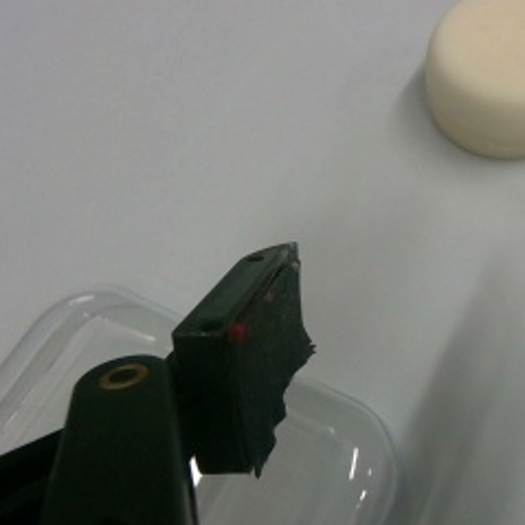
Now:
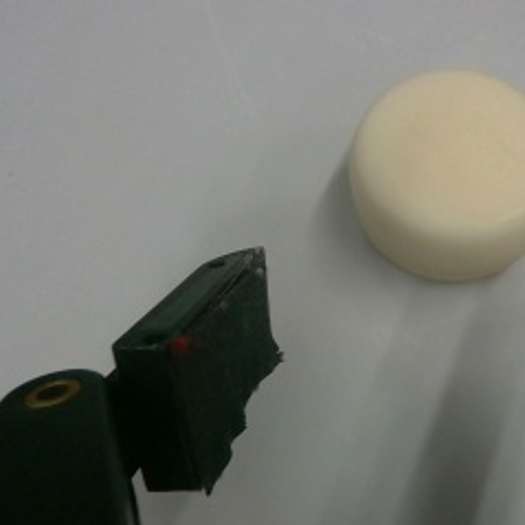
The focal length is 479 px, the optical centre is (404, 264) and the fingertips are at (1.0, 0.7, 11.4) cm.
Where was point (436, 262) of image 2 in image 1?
[489, 129]
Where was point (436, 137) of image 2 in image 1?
[496, 32]
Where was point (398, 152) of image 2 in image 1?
[466, 41]
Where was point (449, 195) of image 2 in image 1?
[504, 72]
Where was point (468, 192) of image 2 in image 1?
[520, 70]
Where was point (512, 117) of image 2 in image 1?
out of view
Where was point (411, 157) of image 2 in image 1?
[476, 44]
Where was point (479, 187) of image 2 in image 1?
out of view
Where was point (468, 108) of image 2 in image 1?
[524, 13]
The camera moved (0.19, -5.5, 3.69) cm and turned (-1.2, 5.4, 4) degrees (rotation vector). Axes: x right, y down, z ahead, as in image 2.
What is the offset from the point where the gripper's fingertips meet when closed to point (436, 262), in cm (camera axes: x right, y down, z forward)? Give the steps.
In image 1: (489, 129)
Lens distortion: small
Corrected for the turn = (489, 129) rotated by (1.2, -5.4, -4) degrees = (434, 116)
Shift in y = 116 - 262 = -146 px
Pixels from centre = 116 - 264 = -148 px
Depth = (focal length · move down - pixels from centre · move ahead) / shift = (479 · (-5.5) - (-148) · 3.69) / (-146) = (-2634.5 - (-546.12)) / (-146) = -2088.38 / (-146) = 14.3 cm
Right of the camera = (x - centre x) · depth / focal length = (436 - 404) · 14.3 / 479 = 1.0 cm
Down from the camera = (y - centre y) · depth / focal length = (262 - 264) · 14.3 / 479 = -0.1 cm
Offset = (right, down, depth) - fingertips = (1.0, -0.1, 14.3) - (1.0, 0.7, 11.4) = (0.0, -0.8, 2.9) cm
Would the fingertips close on that exact spot? no
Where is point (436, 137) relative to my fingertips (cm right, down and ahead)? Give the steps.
In image 1: (496, 32)
Lens distortion: small
Corrected for the turn = (496, 32) rotated by (1.2, -5.4, -4) degrees = (434, 18)
Shift in y = 18 - 137 = -119 px
Pixels from centre = 18 - 264 = -246 px
Depth = (focal length · move down - pixels from centre · move ahead) / shift = (479 · (-5.5) - (-246) · 3.69) / (-119) = (-2634.5 - (-907.74)) / (-119) = -1726.76 / (-119) = 14.5 cm
Right of the camera = (x - centre x) · depth / focal length = (436 - 404) · 14.5 / 479 = 1.0 cm
Down from the camera = (y - centre y) · depth / focal length = (137 - 264) · 14.5 / 479 = -3.8 cm
Offset = (right, down, depth) - fingertips = (1.0, -3.8, 14.5) - (1.0, 0.7, 11.4) = (0.0, -4.5, 3.1) cm
Would the fingertips close on that exact spot? no
